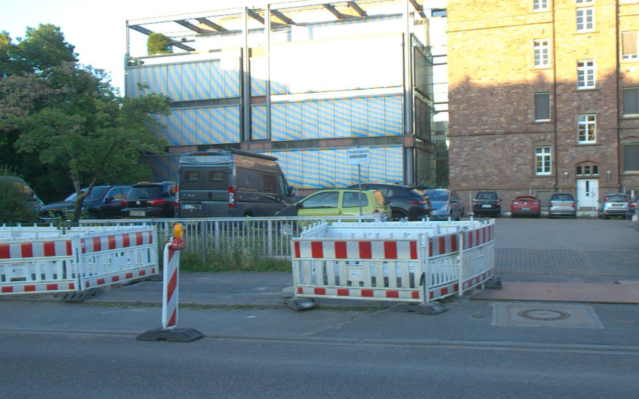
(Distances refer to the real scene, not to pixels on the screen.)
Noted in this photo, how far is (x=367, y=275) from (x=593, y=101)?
39.3 metres

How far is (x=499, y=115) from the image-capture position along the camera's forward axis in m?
48.7

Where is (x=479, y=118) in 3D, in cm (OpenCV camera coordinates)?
(1212, -590, 4919)

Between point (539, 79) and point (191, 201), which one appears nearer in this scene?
point (191, 201)

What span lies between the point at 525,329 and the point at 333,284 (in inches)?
177

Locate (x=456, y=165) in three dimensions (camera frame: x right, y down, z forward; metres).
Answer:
(10.49, -2.44, 49.78)

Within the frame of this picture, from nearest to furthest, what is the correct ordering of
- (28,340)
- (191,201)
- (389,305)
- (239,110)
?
(28,340) → (389,305) → (191,201) → (239,110)

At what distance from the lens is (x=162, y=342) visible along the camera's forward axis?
333 inches

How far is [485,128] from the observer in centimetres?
4907

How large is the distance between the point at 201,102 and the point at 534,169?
28.4 meters

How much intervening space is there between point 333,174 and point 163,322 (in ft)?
141

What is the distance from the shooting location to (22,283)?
14.5m

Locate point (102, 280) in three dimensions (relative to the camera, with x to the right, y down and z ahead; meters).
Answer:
(-4.00, 1.43, 12.23)

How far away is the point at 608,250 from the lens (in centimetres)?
1537

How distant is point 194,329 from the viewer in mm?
9335

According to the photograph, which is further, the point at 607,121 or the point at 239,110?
the point at 239,110

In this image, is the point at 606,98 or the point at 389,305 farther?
the point at 606,98

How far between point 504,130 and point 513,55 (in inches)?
212

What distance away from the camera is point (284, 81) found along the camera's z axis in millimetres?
54194

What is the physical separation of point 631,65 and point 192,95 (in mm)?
35135

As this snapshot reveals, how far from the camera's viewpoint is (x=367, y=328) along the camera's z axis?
906cm

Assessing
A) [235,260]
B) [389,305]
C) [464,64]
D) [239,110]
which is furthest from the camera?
[239,110]

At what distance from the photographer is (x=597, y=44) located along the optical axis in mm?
45758
